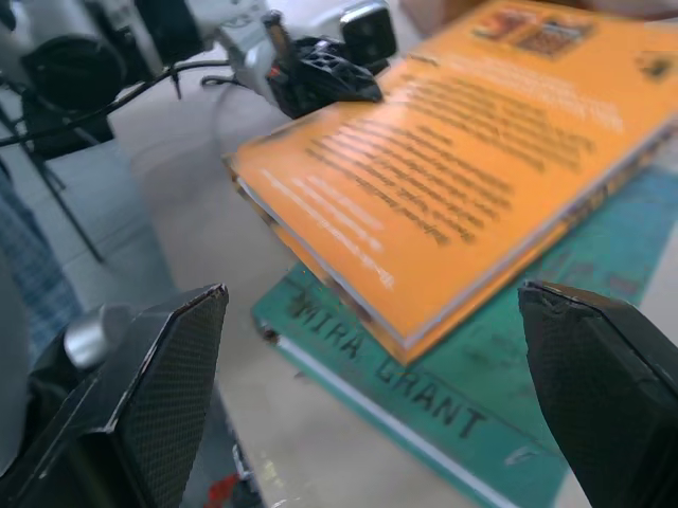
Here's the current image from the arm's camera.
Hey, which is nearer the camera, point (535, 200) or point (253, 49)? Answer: point (535, 200)
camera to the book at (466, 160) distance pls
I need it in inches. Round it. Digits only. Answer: 9
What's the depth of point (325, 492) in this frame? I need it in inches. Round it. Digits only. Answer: 8
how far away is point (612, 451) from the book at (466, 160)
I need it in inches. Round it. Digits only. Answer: 7
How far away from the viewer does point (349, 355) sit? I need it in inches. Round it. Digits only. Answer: 8
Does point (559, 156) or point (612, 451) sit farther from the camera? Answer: point (559, 156)
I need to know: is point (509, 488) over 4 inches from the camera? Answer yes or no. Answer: yes
